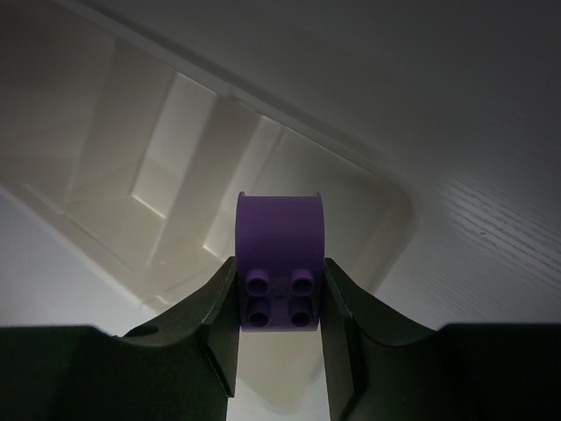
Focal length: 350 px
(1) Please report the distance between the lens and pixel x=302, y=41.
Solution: 0.247 m
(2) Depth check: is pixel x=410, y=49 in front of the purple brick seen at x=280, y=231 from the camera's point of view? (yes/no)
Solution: no
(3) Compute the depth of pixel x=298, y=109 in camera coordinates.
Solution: 0.254 m
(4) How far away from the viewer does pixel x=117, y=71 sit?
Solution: 0.238 m
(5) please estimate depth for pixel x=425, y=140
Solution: 0.227 m
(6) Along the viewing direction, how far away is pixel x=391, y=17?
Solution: 0.225 m
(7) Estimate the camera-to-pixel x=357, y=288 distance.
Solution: 0.105 m
